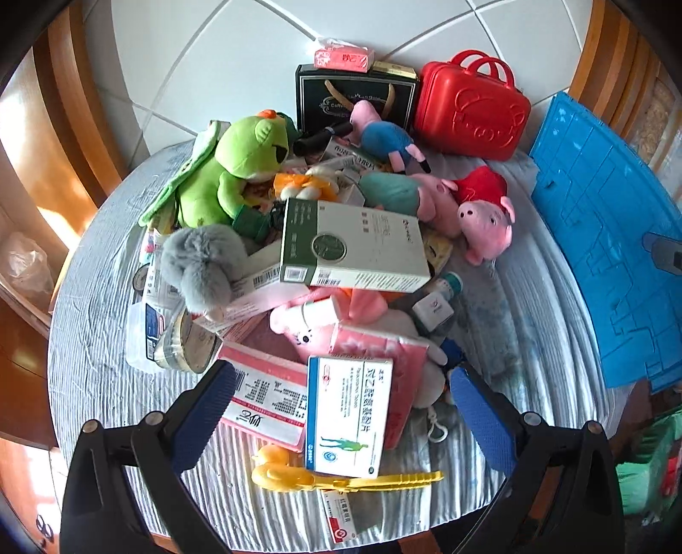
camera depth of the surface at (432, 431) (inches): 10.2
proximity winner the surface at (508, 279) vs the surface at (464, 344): surface at (464, 344)
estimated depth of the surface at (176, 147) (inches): 22.4
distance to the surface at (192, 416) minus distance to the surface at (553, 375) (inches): -9.1
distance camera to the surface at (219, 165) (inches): 11.8
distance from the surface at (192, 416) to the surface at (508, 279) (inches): 18.4
